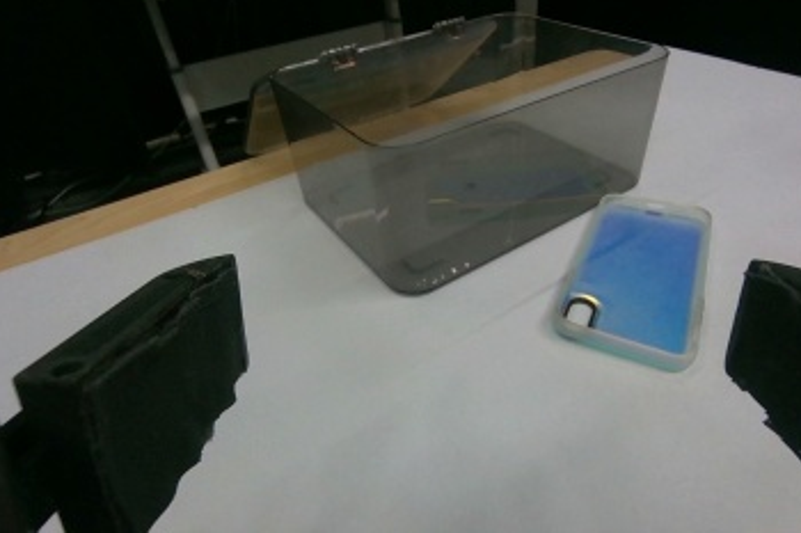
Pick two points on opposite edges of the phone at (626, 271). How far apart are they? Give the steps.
Physical size: about 7.6 cm
Edge pixels: (575, 256), (702, 295)
Apparent size = sqrt((702 - 575)^2 + (295 - 256)^2) = 133 px
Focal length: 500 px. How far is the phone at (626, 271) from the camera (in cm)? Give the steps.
Depth = focal length * physical size / apparent size = 500 * 7.6 / 133 = 28.6 cm
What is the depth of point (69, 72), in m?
1.398
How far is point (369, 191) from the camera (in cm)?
26.3
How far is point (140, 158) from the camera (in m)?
1.567
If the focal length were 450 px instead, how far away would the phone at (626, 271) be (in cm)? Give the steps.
Depth = focal length * physical size / apparent size = 450 * 7.6 / 133 = 25.7 cm
